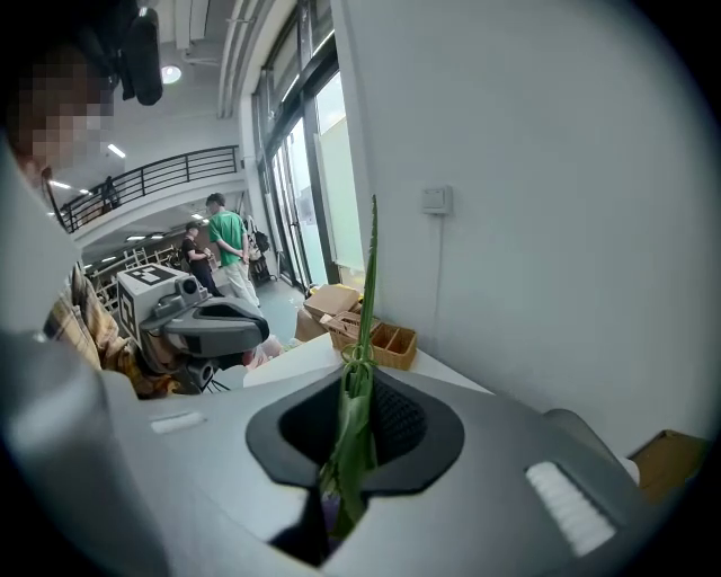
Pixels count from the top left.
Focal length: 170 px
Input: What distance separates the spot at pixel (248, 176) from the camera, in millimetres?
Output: 2974 millimetres
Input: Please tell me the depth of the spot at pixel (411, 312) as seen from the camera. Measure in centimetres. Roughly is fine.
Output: 71 centimetres
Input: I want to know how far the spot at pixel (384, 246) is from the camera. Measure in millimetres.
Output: 701 millimetres
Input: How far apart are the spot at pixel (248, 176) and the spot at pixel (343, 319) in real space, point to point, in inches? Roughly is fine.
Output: 167 inches
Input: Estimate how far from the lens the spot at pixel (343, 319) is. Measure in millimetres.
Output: 620 millimetres
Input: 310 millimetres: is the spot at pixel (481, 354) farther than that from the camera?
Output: Yes
